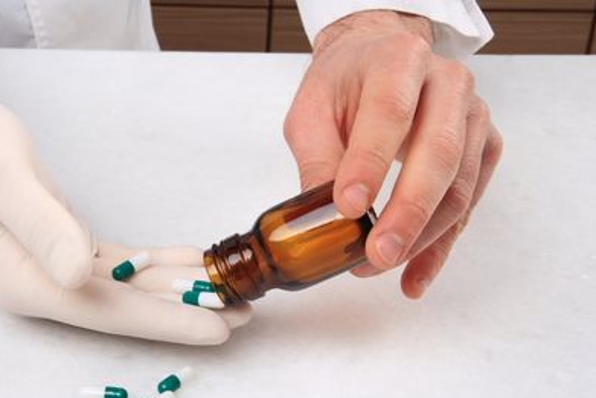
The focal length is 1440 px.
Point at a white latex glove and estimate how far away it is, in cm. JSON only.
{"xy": [26, 220], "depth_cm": 60.0}
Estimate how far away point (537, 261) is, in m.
0.662
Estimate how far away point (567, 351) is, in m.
0.604
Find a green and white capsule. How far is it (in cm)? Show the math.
Location: (104, 394)
Edges: (78, 392), (127, 395)
Apparent size = √((127 - 78)² + (395 - 392)²) = 49 px
Real size ≈ 2.0 cm
Distance from the camera = focal length · real size / apparent size = 1440 · 2.0 / 49 = 58.8 cm
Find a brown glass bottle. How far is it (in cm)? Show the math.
Location: (288, 247)
Edges: (209, 278), (374, 214)
Apparent size = √((374 - 209)² + (278 - 214)²) = 177 px
Real size ≈ 7.0 cm
Distance from the camera = focal length · real size / apparent size = 1440 · 7.0 / 177 = 56.9 cm
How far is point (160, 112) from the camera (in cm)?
78.0
